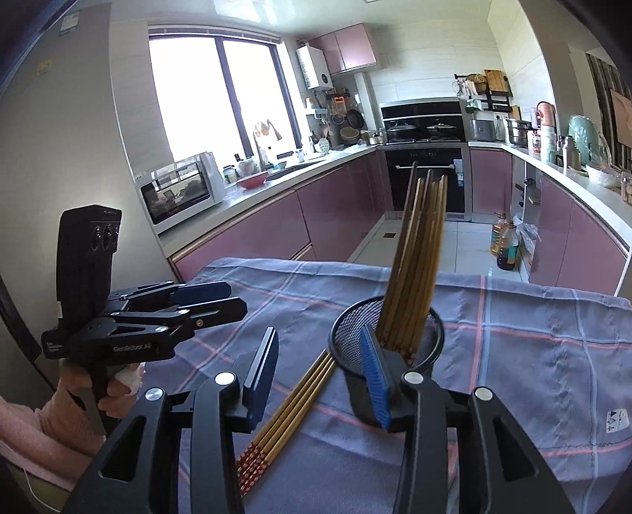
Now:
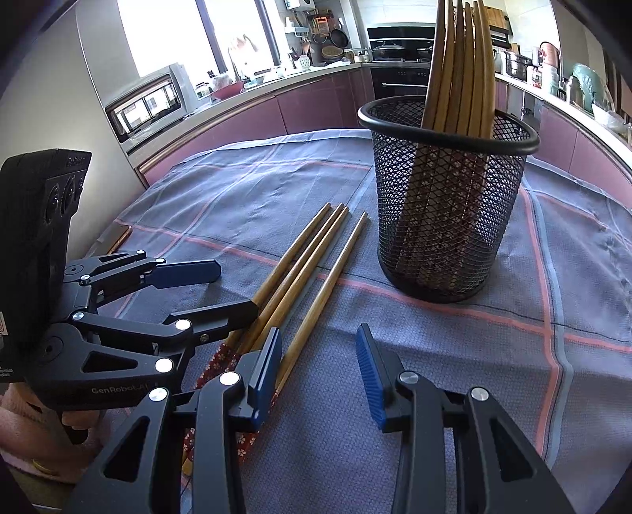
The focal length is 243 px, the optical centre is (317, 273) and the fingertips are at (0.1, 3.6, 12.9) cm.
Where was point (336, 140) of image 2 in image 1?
[338, 278]
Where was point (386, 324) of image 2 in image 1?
[345, 437]
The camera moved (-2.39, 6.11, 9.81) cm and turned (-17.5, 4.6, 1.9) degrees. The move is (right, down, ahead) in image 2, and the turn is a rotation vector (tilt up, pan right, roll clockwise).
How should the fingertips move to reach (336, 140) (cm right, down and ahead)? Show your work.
Same point in image 1: (338, 278)
Lens distortion: too large to triangulate
Depth by eye ≈ 28.3 cm
Right of the camera ≈ 2.4 cm
Down from the camera ≈ -17.5 cm
Offset = (right, down, depth) - fingertips = (2.4, -17.5, 28.3) - (0.1, 3.6, 12.9) = (2.3, -21.1, 15.4) cm
If I closed now, would that point be between the fingertips? no
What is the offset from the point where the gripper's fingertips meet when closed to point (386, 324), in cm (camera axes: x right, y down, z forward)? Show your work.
Same point in image 1: (345, 437)
Lens distortion: too large to triangulate
Depth by eye ≈ 12.6 cm
Right of the camera = (x - centre x) * depth / focal length = (386 - 317) * 12.6 / 243 = 3.6 cm
Down from the camera = (y - centre y) * depth / focal length = (324 - 273) * 12.6 / 243 = 2.6 cm
Offset = (right, down, depth) - fingertips = (3.6, 2.6, 12.6) - (0.1, 3.6, 12.9) = (3.5, -1.0, -0.3) cm
If I closed now, would that point be between the fingertips? maybe
